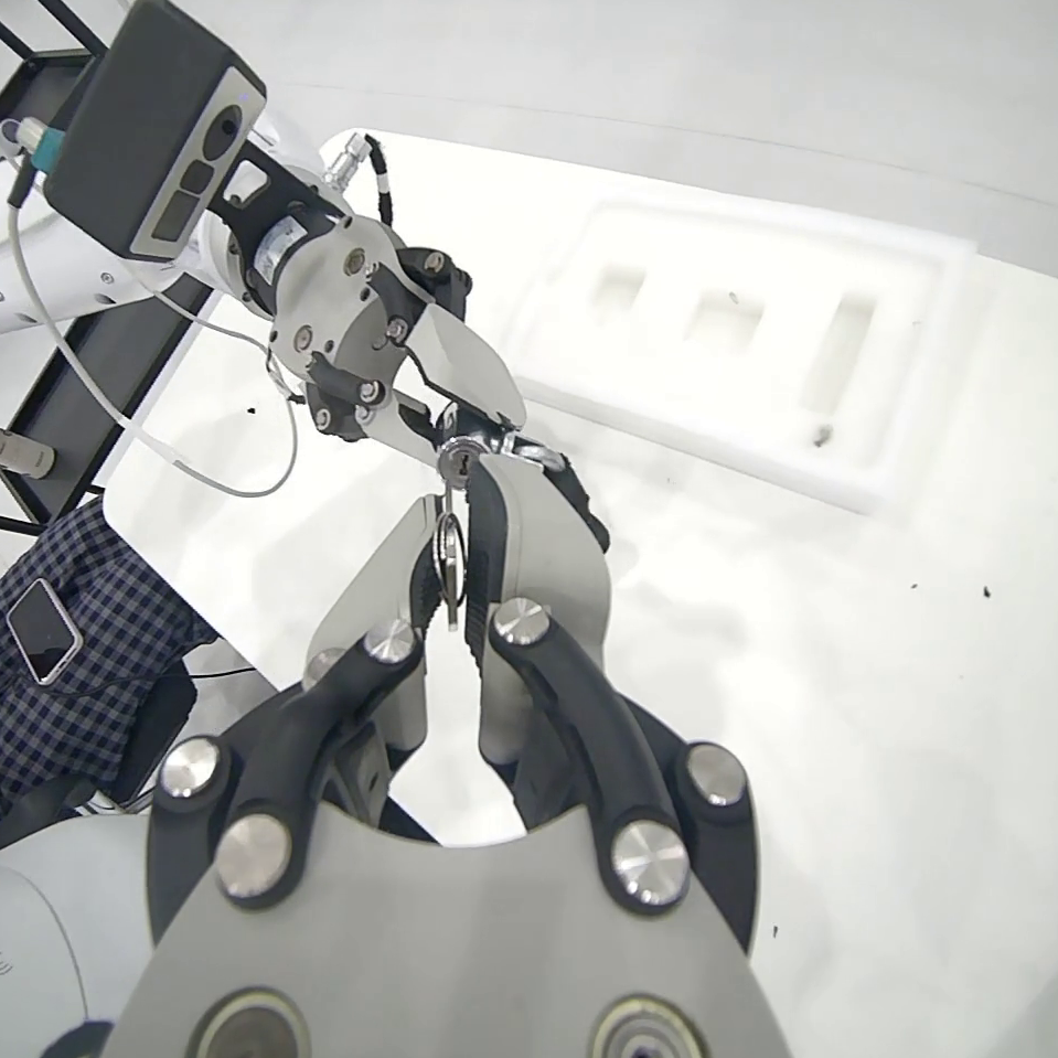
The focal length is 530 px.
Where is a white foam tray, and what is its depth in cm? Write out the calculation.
Position in the image: (766, 340)
Endpoints: (556, 254), (931, 383)
Span in pixels = sqrt((931 - 556)**2 + (383 - 254)**2) = 397 px
True span ~ 30.3 cm
Distance from the camera = focal length * true span / span in pixels = 530 * 30.3 / 397 = 40.5 cm
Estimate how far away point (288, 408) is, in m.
0.573
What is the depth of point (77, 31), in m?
0.689
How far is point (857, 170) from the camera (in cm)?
101.6
